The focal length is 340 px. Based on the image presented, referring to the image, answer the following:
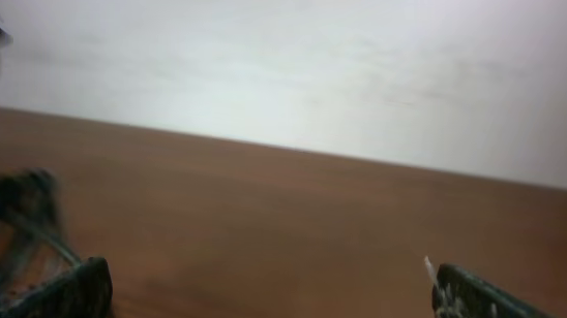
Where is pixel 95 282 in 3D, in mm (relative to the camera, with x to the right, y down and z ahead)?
(-49, 32, 86)

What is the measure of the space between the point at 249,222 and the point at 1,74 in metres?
0.718

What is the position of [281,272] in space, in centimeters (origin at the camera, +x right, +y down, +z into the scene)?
(-0.2, 12.1, 35.9)

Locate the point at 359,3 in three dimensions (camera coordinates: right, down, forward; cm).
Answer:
(12.2, -25.0, 53.5)

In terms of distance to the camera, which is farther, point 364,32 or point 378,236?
point 364,32

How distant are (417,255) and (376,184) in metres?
0.166

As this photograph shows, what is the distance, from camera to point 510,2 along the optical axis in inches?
19.47

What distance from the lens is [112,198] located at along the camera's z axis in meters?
0.457

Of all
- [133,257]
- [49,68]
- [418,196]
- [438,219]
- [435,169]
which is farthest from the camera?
[49,68]

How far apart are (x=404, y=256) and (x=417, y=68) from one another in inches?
12.63

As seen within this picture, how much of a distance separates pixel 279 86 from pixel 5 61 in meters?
0.619

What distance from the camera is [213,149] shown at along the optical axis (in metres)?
0.622

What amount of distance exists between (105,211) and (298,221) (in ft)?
0.826

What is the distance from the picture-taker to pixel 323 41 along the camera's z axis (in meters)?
0.570

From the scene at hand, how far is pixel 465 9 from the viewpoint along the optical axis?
0.509 metres

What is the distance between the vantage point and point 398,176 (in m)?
0.578

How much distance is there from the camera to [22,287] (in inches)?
12.30

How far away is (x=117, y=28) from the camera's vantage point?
0.632 metres

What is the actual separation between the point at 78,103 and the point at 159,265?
1.778ft

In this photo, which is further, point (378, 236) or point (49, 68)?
point (49, 68)

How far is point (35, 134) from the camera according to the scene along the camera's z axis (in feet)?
2.073

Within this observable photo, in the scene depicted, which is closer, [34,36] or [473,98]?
[473,98]

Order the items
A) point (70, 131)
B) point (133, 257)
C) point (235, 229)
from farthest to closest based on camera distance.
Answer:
1. point (70, 131)
2. point (235, 229)
3. point (133, 257)
